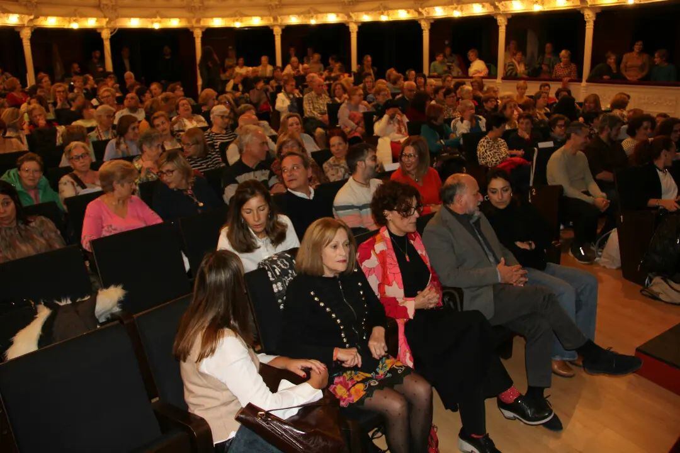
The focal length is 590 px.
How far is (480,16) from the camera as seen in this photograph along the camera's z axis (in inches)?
588

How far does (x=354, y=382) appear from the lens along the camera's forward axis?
8.23 ft

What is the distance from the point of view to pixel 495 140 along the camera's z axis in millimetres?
5977

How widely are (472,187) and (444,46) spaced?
1445cm

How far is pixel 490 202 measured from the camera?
3807 millimetres

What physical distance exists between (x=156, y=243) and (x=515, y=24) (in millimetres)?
13891

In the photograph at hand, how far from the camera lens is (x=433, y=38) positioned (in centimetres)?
1688

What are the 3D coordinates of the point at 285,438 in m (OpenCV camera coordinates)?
(-0.18, 0.70, 1.97)

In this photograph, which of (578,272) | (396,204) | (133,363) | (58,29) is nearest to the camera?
(133,363)

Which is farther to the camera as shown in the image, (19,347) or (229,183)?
(229,183)

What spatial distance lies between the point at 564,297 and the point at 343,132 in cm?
249

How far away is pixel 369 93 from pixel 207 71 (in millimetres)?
4109

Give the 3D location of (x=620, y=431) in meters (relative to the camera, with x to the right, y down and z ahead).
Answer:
(1.41, 1.04, 2.99)

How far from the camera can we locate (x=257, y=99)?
31.6ft

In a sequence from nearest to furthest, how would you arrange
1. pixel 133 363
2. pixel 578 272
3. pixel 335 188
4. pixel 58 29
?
pixel 133 363 < pixel 578 272 < pixel 335 188 < pixel 58 29

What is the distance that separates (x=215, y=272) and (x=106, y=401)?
2.06ft

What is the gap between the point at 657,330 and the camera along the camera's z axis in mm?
4008

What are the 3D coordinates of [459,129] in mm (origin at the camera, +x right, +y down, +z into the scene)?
(1505, -1213, 7445)

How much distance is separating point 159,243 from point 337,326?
1445mm

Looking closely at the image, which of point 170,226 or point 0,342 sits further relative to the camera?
point 170,226

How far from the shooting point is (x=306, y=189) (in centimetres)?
406

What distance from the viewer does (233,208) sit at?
3209 millimetres
